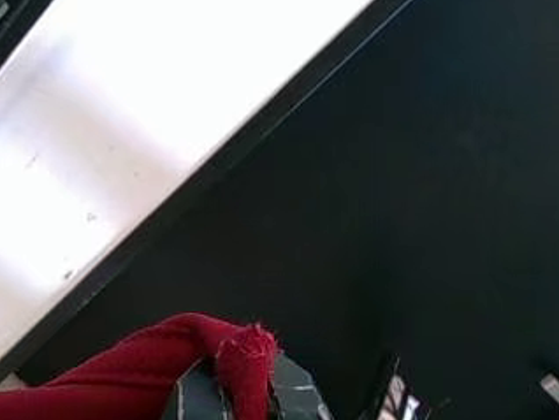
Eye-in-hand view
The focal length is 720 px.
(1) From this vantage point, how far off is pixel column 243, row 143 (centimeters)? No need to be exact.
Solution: around 101 cm
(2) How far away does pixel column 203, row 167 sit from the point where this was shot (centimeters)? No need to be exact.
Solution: around 102 cm
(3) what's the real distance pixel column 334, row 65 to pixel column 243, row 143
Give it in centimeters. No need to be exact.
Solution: around 16 cm
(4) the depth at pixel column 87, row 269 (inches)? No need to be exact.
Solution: around 41 in
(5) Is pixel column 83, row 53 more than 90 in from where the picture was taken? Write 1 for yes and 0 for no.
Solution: 0
